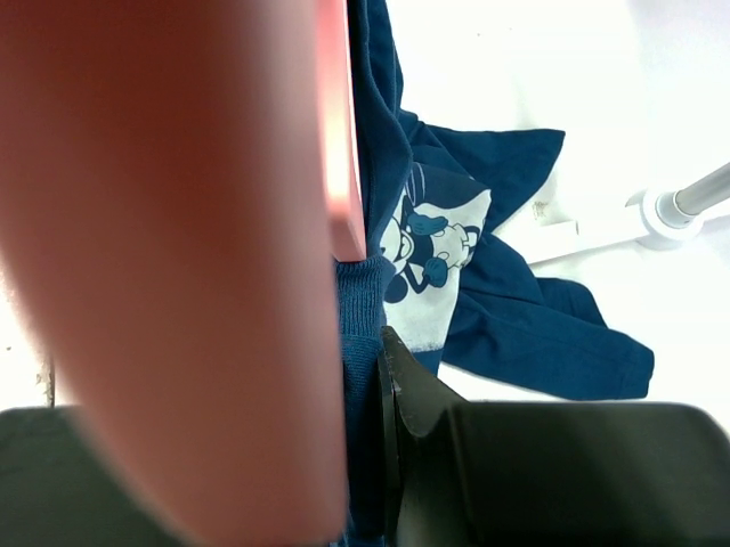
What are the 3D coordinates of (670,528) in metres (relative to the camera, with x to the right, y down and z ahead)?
(0.019, 0.016, 0.028)

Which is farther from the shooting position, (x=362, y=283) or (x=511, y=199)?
(x=511, y=199)

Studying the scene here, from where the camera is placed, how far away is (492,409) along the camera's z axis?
0.033m

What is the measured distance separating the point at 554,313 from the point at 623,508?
1.210 ft

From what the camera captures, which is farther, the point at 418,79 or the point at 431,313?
the point at 418,79

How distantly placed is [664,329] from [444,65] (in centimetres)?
32.5

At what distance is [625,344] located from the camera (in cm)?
38.0

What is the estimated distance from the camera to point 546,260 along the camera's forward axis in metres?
0.404

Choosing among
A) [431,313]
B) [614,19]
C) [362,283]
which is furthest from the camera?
[614,19]

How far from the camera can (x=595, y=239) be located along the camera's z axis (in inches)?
15.62

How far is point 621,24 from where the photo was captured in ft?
1.536

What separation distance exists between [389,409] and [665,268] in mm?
433

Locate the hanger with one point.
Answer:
(171, 251)

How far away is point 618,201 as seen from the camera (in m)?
0.425

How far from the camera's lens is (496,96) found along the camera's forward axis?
444 millimetres

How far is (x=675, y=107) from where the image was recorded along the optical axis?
449 millimetres

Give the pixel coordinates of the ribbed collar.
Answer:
(363,302)

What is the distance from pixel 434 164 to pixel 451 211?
52 mm

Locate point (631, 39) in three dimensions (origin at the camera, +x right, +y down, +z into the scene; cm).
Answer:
(28.3, -24.3, 46.5)
